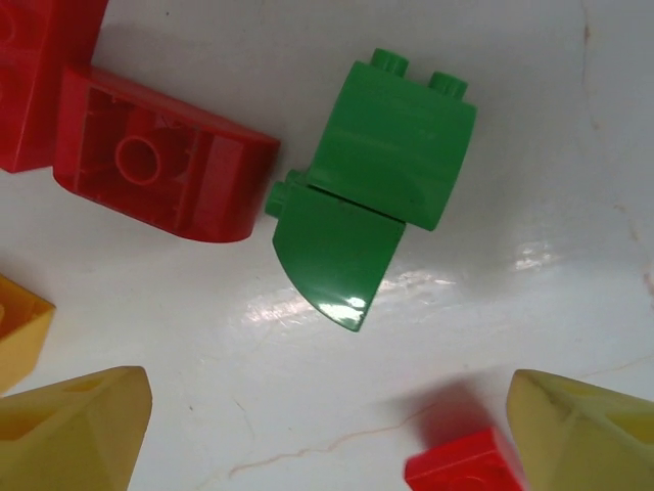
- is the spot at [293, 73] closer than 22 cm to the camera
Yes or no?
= Yes
